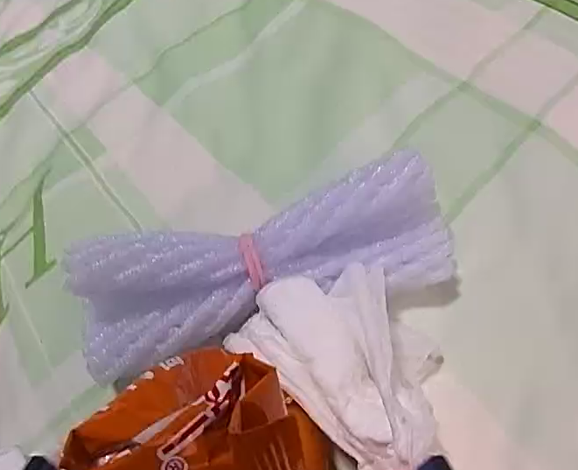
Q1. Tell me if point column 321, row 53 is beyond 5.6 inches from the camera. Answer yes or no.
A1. Yes.

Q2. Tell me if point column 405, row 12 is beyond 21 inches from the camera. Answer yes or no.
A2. No.

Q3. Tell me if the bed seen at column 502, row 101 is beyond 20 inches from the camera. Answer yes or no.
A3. No.

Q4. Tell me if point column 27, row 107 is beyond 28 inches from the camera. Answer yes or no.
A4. No.

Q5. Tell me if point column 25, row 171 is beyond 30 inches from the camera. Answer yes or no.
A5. No.

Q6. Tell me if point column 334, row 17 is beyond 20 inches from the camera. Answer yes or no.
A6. No.

